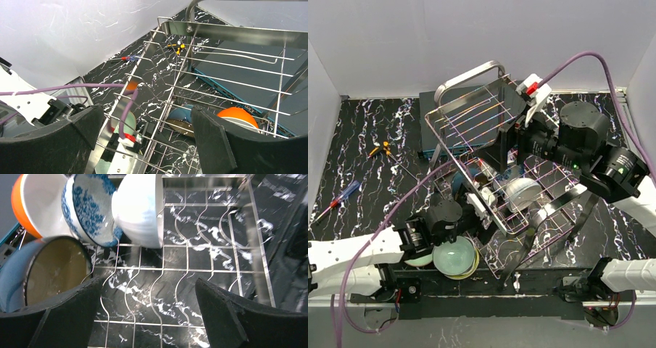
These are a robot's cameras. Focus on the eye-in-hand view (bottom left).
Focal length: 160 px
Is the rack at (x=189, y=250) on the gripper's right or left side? Right
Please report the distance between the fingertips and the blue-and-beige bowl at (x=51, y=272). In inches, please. 4.9 inches
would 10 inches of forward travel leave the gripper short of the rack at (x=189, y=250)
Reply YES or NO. NO
